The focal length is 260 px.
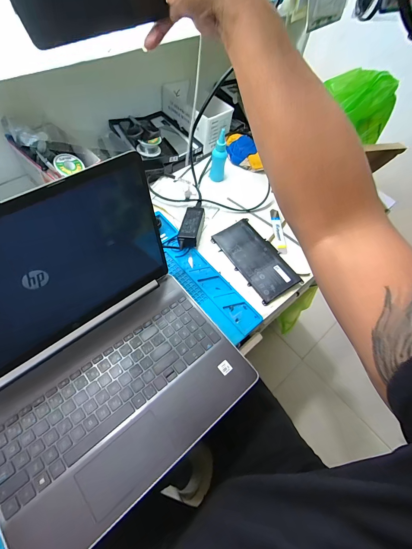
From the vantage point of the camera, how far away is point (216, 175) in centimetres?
64.4

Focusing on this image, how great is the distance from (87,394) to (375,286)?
38.8 centimetres

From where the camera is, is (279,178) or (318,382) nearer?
(279,178)

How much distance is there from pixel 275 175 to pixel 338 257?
11.2cm

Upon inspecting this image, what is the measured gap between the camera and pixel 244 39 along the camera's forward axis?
25.2 centimetres

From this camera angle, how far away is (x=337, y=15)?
40.7 centimetres

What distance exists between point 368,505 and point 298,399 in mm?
1126

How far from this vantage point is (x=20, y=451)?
0.341m

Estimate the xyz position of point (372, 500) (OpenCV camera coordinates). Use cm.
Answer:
(12.4, 16.9, 19.6)

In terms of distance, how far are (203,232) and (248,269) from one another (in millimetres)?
130

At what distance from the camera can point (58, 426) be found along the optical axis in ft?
1.175

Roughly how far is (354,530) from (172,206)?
555 mm

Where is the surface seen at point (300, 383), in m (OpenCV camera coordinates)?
(0.435, 0.503, 1.205)

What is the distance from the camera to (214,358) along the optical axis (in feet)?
1.385

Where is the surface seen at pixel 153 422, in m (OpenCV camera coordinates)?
(-0.075, 0.211, 0.373)

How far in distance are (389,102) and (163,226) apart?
561 millimetres

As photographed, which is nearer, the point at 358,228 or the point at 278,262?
the point at 358,228

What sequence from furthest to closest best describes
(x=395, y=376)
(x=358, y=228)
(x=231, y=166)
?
(x=231, y=166) → (x=358, y=228) → (x=395, y=376)

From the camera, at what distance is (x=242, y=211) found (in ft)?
2.029

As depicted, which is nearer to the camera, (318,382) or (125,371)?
(125,371)

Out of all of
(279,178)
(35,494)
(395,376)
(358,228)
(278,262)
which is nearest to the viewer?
(395,376)

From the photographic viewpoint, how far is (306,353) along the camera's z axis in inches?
46.05

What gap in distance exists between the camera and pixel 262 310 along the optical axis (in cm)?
48.7
